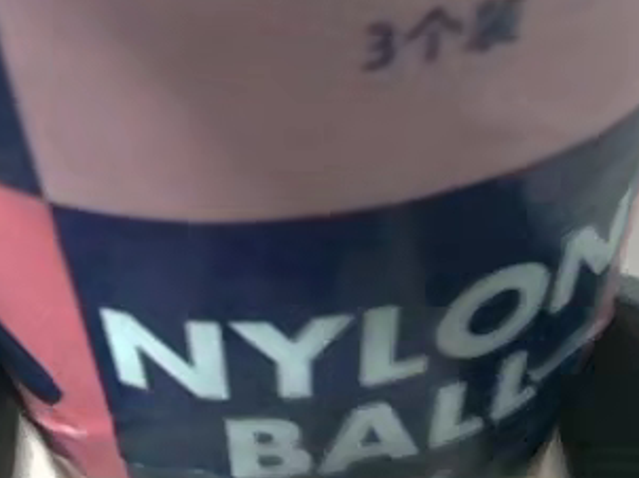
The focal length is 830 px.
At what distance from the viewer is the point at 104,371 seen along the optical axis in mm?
56

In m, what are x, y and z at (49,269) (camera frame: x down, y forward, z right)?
(0.002, 0.052, -0.018)

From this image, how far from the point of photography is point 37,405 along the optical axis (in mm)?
65

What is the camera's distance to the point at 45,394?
2.45 inches

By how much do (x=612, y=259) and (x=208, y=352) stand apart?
3.2 cm

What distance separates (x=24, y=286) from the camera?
54 millimetres

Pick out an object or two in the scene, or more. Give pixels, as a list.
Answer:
- tube (295, 121)

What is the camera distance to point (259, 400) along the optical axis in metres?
0.06

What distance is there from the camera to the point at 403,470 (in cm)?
6.4

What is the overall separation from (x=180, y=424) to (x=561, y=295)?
2.9 cm

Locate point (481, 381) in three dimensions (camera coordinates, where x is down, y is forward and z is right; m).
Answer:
(0.010, 0.062, 0.011)

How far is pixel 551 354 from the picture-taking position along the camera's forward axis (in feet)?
0.22

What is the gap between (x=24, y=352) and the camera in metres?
0.06
